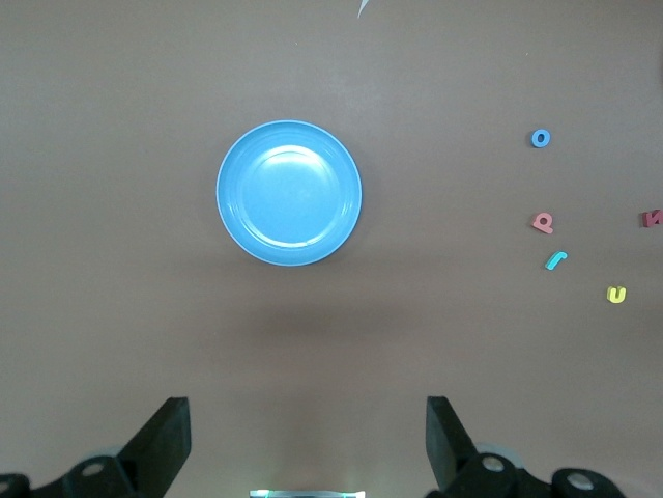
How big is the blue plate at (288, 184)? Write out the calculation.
Actual size ≈ 19.6 cm
Edges: (289, 120), (289, 265)
Apparent size = 265 - 120 = 145 px
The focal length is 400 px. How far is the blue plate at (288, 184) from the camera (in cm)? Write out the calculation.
Depth = focal length · actual size / apparent size = 400 · 19.6 / 145 = 54.1 cm
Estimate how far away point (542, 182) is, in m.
0.573
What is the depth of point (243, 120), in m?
0.546
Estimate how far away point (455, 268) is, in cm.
59.6
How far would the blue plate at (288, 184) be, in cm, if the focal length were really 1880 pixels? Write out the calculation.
Depth = focal length · actual size / apparent size = 1880 · 19.6 / 145 = 254.1 cm
